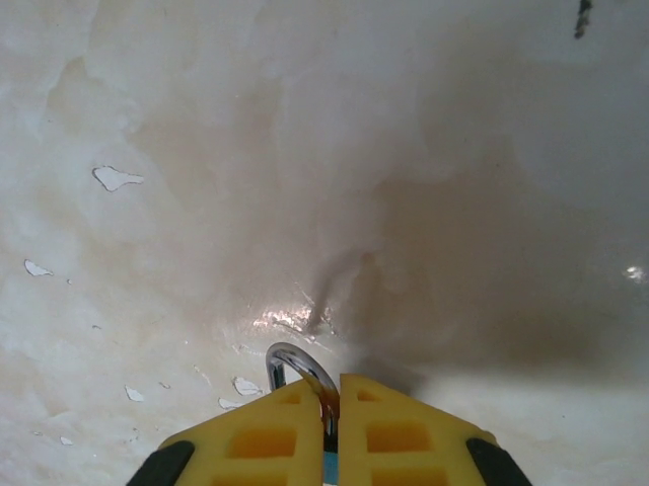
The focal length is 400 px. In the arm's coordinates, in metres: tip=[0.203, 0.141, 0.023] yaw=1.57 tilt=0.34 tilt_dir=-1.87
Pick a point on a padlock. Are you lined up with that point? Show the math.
Padlock: at (294, 359)
Spot straight below the gripper: (345, 360)
Gap right in the image ≈ -0.008 m
Gap up in the image ≈ 0.008 m
Image right, in the arm's axes = (cos(yaw), sin(yaw)) = (cos(1.57), sin(1.57)) = (0.001, 1.000)
Image up, in the arm's axes = (-sin(yaw), cos(yaw)) = (-1.000, 0.001)
Move = gap right * image right + gap up * image up = -0.008 * (0.001, 1.000) + 0.008 * (-1.000, 0.001) = (-0.008, -0.008) m
Goal = tip + move = (0.203, 0.141) + (-0.008, -0.008) = (0.195, 0.133) m
Distance to move = sqrt((-0.008)^2 + (-0.008)^2) = 0.011 m
Lined up (within 0.02 m)? 0.011 < 0.02, so yes
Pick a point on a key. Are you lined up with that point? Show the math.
Key: at (583, 16)
Spot straight below the gripper: (345, 360)
Gap right in the image ≈ 0.042 m
Gap up in the image ≈ 0.079 m
Image right, in the arm's axes = (cos(yaw), sin(yaw)) = (cos(1.57), sin(1.57)) = (0.001, 1.000)
Image up, in the arm's axes = (-sin(yaw), cos(yaw)) = (-1.000, 0.001)
Move = gap right * image right + gap up * image up = 0.042 * (0.001, 1.000) + 0.079 * (-1.000, 0.001) = (-0.079, 0.042) m
Goal = tip + move = (0.203, 0.141) + (-0.079, 0.042) = (0.124, 0.183) m
Distance to move = sqrt((-0.079)^2 + 0.042^2) = 0.089 m
Lined up (within 0.02 m)? 0.089 >= 0.02, so no
